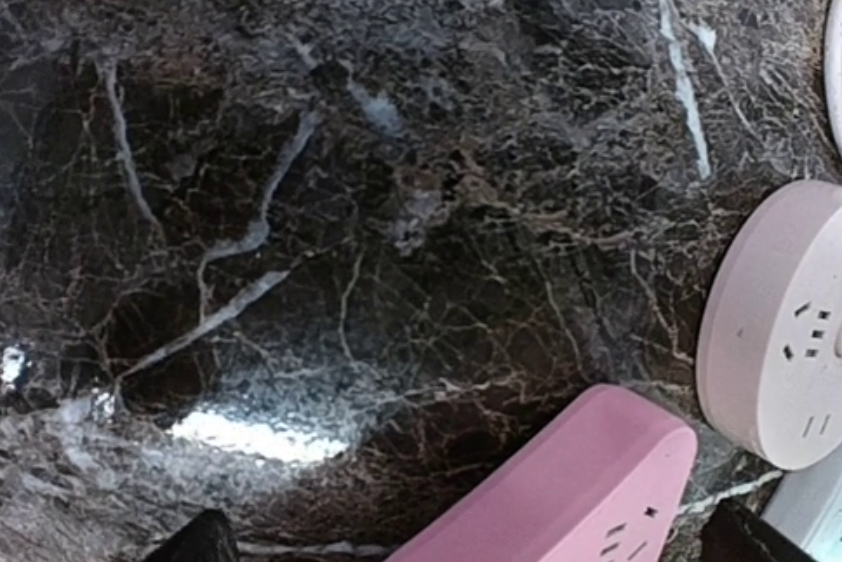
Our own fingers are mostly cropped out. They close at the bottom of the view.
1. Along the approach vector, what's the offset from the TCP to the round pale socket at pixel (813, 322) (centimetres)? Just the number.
7.2
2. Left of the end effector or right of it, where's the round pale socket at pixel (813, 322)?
right
